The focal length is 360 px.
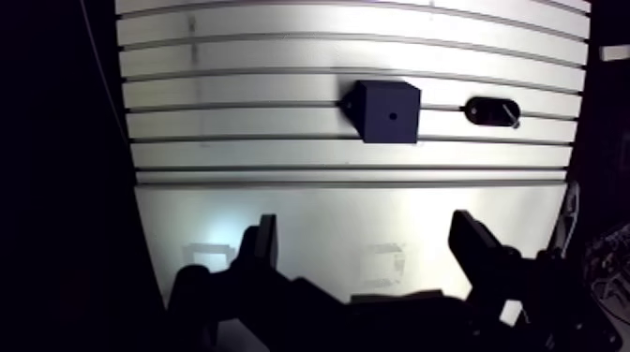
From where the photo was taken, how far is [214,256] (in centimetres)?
60.5

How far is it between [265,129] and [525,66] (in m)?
0.437

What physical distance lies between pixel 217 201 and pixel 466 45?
46.3 centimetres

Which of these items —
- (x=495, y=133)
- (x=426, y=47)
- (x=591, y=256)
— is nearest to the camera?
(x=426, y=47)

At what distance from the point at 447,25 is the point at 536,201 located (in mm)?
371

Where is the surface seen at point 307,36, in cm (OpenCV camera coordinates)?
(0.9, -20.2, 47.9)

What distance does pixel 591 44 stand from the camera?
516mm

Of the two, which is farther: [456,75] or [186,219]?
[186,219]

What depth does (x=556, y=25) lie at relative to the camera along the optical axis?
45.4cm

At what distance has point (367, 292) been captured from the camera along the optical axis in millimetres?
649

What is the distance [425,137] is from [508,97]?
16.3cm

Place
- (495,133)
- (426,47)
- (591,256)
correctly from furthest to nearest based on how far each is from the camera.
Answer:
(591,256) → (495,133) → (426,47)

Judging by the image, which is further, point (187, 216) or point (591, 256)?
point (591, 256)

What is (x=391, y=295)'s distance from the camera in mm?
654

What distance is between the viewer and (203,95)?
0.506 m

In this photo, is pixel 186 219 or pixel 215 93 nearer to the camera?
pixel 215 93

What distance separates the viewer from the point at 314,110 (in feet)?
1.703

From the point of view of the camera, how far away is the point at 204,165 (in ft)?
1.808

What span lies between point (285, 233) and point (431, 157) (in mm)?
269

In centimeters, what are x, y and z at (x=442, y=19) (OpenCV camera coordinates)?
(20.6, -23.5, 46.1)

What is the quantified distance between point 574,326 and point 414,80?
469mm

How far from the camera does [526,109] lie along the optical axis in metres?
0.516

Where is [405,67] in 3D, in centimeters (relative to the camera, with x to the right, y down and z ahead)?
(15.2, -16.3, 49.3)
